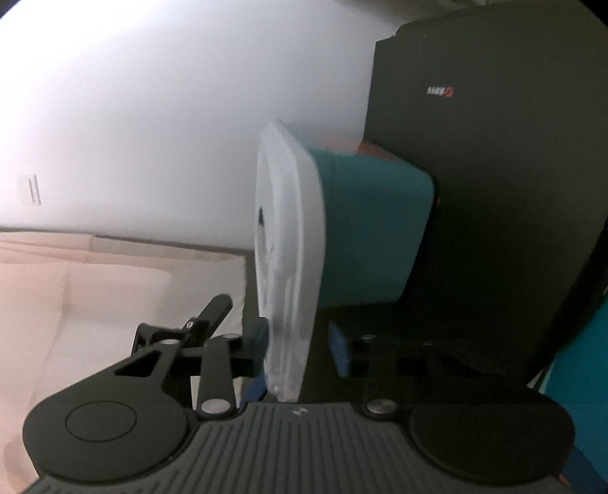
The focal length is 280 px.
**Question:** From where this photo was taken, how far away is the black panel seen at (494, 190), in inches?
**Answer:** 6.9 in

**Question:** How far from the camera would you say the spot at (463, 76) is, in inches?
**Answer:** 7.4 in

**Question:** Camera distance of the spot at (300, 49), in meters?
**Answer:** 0.404 m

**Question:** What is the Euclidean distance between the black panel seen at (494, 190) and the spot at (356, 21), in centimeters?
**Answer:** 43.1 cm

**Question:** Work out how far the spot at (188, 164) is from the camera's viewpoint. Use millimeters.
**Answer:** 507 mm

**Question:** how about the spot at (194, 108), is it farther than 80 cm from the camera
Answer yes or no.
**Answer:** no

